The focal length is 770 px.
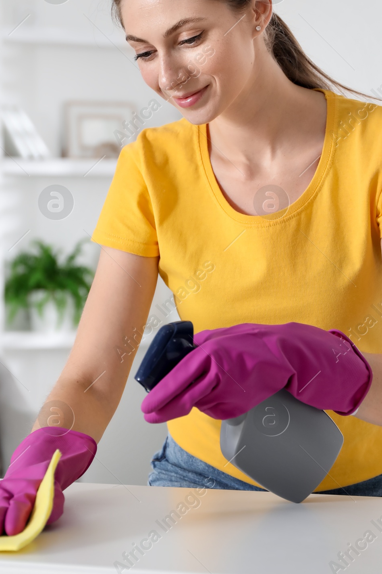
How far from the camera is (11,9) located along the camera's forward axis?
8.79 ft

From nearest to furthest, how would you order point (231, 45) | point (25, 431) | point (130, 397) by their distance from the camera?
point (231, 45) < point (130, 397) < point (25, 431)

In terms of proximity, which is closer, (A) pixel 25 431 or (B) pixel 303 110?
(B) pixel 303 110

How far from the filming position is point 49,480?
0.74m

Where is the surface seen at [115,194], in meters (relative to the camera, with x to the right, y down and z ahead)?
(-0.11, -0.14, 1.15)

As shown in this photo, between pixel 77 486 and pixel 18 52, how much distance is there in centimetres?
211

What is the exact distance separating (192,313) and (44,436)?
12.0 inches

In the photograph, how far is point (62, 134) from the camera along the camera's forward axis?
8.96ft

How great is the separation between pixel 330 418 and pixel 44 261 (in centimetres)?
194

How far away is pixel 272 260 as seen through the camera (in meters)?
1.05

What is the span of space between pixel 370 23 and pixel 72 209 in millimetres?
1173

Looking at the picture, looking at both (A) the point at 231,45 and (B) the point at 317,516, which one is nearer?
(B) the point at 317,516

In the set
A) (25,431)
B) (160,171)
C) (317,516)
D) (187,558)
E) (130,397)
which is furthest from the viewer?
(25,431)

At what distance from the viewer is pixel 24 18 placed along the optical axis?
2673 millimetres

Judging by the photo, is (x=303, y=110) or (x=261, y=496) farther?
(x=303, y=110)

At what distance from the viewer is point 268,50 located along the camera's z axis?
3.80ft

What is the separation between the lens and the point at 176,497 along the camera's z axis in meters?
0.88

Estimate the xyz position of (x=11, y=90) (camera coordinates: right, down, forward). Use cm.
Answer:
(-63, -69, 269)

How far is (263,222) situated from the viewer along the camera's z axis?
107 cm

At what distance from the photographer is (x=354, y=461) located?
1.06 meters

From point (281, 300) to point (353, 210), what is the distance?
16cm

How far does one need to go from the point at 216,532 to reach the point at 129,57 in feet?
7.46

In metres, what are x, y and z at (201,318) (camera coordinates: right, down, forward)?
(0.01, 0.05, 1.09)
